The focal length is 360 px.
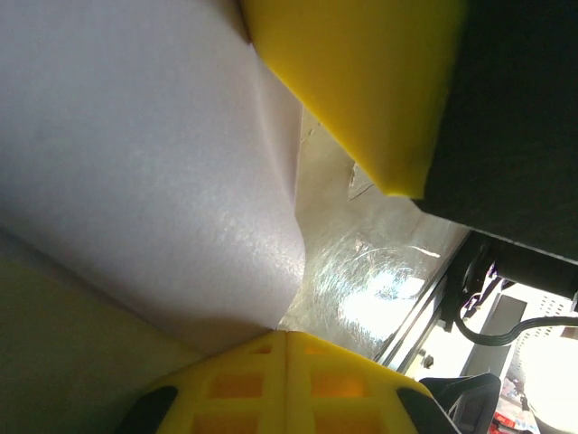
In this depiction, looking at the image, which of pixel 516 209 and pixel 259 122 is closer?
pixel 516 209

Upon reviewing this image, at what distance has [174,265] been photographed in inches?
2.38

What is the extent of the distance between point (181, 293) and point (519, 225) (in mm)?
53

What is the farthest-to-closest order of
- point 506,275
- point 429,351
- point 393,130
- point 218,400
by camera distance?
point 506,275
point 429,351
point 218,400
point 393,130

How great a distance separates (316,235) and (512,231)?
0.174ft

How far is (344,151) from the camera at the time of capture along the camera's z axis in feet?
0.306

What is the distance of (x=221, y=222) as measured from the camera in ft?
0.215

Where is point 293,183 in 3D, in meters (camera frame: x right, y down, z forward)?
(0.002, -0.008, 0.081)

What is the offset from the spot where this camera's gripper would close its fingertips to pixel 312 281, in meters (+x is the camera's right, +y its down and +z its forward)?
(0.008, -0.017, 0.007)

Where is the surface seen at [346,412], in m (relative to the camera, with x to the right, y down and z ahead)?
(0.011, 0.032, 0.059)

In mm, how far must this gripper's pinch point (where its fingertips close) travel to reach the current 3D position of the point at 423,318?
159

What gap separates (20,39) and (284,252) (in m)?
0.060

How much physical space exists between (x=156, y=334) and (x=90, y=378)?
0.012 m

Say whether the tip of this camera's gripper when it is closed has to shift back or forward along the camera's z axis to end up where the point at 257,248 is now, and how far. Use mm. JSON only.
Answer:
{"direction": "back", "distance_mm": 19}

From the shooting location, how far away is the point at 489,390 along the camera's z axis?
0.777ft

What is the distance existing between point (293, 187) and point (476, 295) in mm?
248

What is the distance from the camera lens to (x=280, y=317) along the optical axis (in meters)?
0.090

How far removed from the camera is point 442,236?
0.647ft

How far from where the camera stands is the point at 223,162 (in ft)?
0.204

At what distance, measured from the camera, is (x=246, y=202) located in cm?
6.9

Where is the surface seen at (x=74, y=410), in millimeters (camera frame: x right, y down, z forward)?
(-33, 30, 55)

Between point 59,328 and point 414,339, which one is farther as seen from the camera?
point 414,339

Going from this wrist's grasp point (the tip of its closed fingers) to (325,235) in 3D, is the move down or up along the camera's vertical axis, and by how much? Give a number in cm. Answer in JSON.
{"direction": "up", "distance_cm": 3.0}

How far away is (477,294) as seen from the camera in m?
0.269

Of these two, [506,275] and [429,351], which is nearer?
[429,351]

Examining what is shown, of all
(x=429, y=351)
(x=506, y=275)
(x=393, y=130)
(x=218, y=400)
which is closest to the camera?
(x=393, y=130)
